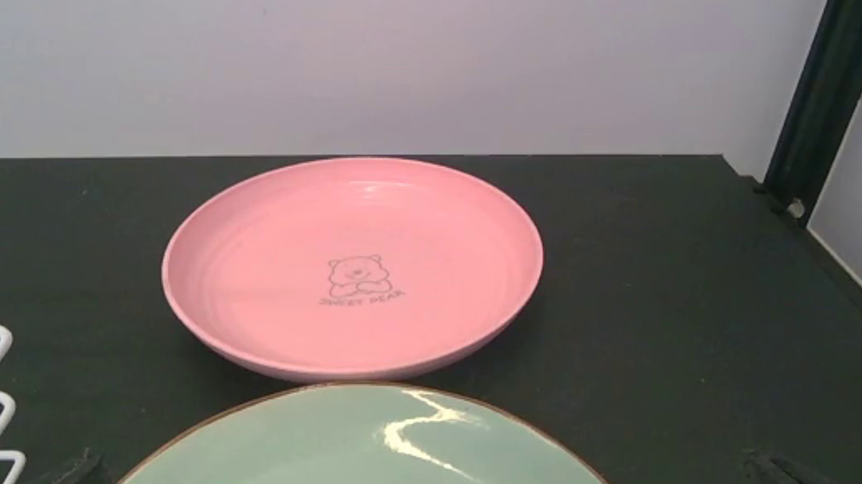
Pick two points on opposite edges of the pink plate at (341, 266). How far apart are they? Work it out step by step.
True size ≈ 19.3 cm
Edges: (163, 277), (541, 259)
Size in the image = sqrt((541 - 163)^2 + (277 - 259)^2) = 378 px
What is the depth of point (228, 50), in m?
0.46
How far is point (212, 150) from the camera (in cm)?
49.9
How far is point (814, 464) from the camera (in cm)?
26.1
